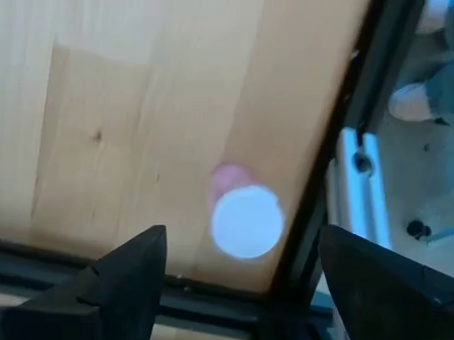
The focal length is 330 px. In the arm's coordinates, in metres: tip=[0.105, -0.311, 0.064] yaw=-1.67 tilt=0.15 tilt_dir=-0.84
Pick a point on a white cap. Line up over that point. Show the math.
White cap: at (246, 212)
Spot straight below the gripper: (234, 227)
Gap right in the picture ≈ 0.004 m
Gap up in the picture ≈ 0.006 m
Picture right, in the arm's axes = (cos(yaw), sin(yaw)) = (cos(-1.67), sin(-1.67)) = (-0.099, -0.995)
Picture up, in the arm's axes = (-sin(yaw), cos(yaw)) = (0.995, -0.099)
Move = gap right × picture right + gap up × picture up = 0.004 × (-0.099, -0.995) + 0.006 × (0.995, -0.099) = (0.006, -0.005) m
Goal = tip + move = (0.105, -0.311) + (0.006, -0.005) = (0.111, -0.316) m
Distance to move = √(0.006² + (-0.005)²) = 0.008 m
Already lined up (within 0.02 m)? 0.008 < 0.02, so yes
